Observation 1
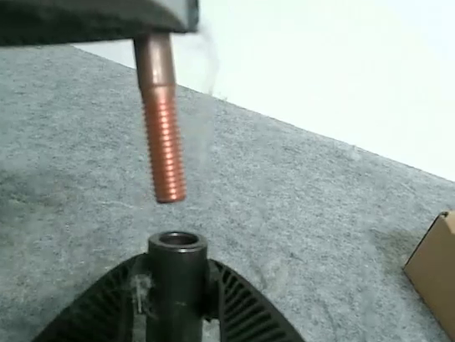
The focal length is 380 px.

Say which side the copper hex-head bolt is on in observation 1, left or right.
left
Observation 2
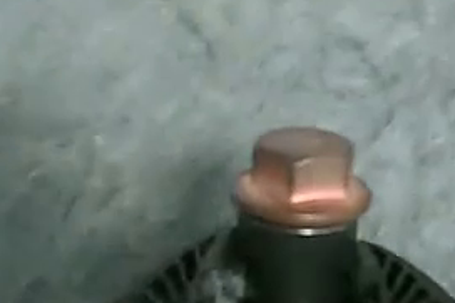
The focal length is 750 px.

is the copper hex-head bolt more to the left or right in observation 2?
right
